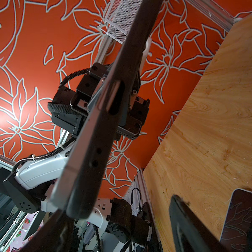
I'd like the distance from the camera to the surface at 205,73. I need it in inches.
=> approximately 23.1 inches
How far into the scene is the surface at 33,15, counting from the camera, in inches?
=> approximately 22.2 inches
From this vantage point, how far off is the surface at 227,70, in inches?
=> approximately 18.4 inches
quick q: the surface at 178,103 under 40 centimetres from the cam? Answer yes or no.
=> no
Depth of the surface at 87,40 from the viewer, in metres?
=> approximately 0.599 metres
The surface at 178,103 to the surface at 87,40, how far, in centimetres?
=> approximately 49.6 centimetres
